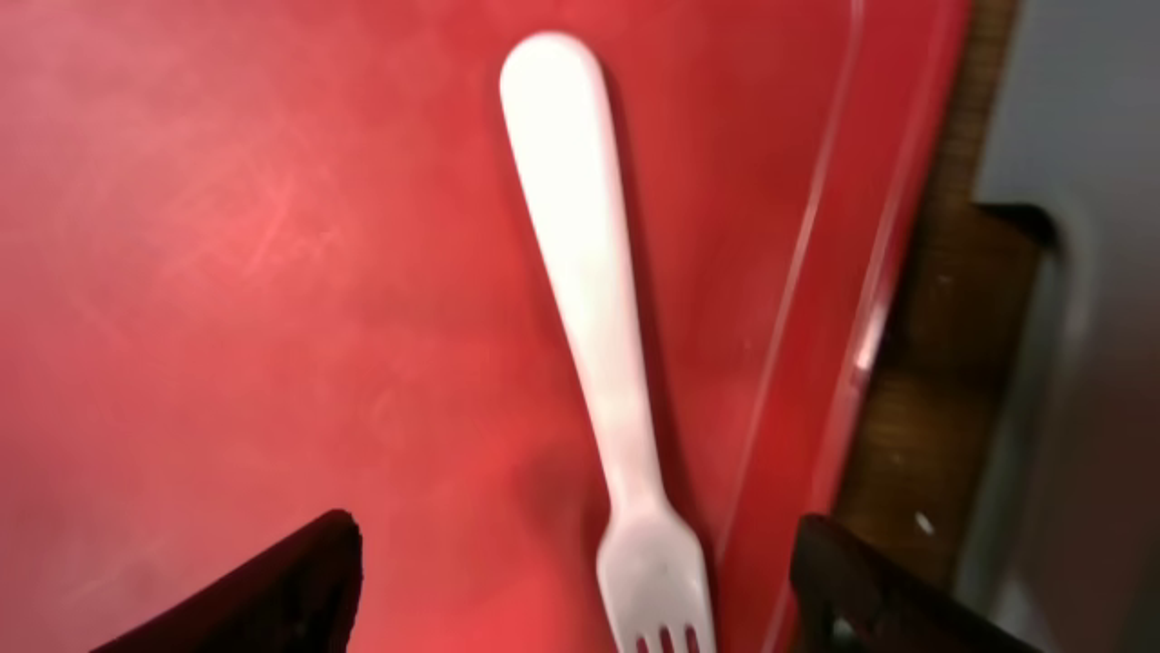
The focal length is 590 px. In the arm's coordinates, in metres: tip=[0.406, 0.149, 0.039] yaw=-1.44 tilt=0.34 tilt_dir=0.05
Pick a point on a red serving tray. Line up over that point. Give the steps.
Red serving tray: at (283, 350)
Where the gripper would land: (569, 455)
Error right in the picture ≈ -0.066 m
Error up in the picture ≈ 0.025 m
Picture right, in the arm's axes = (cos(yaw), sin(yaw)) = (cos(-1.44), sin(-1.44)) = (0.130, -0.991)
Picture up, in the arm's axes = (-sin(yaw), cos(yaw)) = (0.991, 0.130)
Move = error right × picture right + error up × picture up = -0.066 × (0.130, -0.991) + 0.025 × (0.991, 0.130) = (0.016, 0.069) m
Target = tip + move = (0.406, 0.149) + (0.016, 0.069) = (0.422, 0.218) m
Distance to move = √(0.016² + 0.069²) = 0.071 m
Lined up to begin with (within 0.02 m)? 0.071 ≥ 0.02, so no
